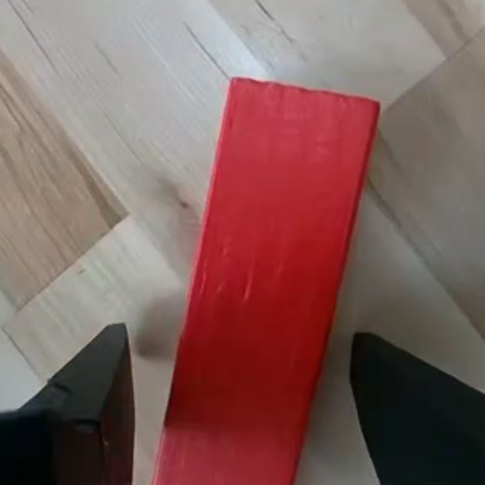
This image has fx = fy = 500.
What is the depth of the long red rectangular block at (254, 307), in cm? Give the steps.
Actual span ~ 2.6 cm
Edge pixels: (189, 295), (332, 323)
Span in pixels = sqrt((332 - 189)**2 + (323 - 295)**2) = 146 px
Depth = focal length * actual span / span in pixels = 500 * 2.6 / 146 = 8.9 cm
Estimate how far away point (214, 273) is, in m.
0.09
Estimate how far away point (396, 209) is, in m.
0.10
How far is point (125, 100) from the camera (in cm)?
10.2
